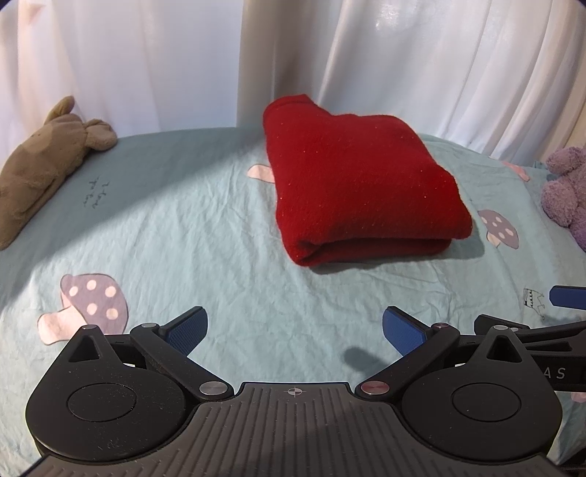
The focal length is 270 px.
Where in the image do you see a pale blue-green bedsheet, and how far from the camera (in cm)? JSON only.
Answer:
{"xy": [183, 234], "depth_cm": 32.9}

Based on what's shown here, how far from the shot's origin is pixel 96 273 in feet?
0.922

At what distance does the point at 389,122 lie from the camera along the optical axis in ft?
1.247

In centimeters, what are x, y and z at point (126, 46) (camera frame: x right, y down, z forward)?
(-30.4, -36.1, 34.2)

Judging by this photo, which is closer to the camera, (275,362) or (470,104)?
(275,362)

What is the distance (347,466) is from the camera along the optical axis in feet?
0.124

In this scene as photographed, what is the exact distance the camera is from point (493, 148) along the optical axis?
568mm

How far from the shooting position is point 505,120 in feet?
1.597

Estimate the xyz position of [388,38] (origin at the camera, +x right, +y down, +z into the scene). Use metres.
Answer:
(0.178, -0.375, 0.385)

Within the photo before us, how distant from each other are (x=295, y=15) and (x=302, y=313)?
1.509 feet

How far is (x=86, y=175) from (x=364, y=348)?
1.727ft

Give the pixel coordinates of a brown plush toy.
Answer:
[40, 164]

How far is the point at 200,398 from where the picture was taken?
0.058 metres

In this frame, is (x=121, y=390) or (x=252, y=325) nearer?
(x=121, y=390)

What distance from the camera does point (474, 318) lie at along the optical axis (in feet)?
0.899

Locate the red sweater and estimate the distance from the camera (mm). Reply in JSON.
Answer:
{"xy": [361, 183], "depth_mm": 264}

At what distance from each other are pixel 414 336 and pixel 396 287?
8.05 inches

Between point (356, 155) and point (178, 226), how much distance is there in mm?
237

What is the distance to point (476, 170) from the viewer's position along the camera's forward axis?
0.471 m
